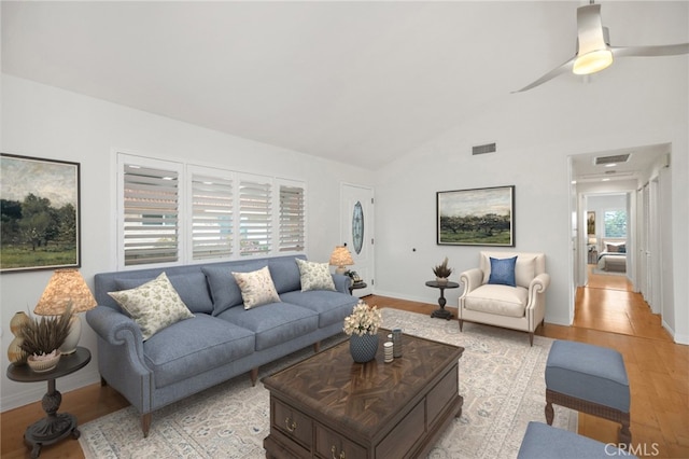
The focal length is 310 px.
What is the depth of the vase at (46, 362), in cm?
199.3
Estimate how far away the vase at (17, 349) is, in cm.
206.1
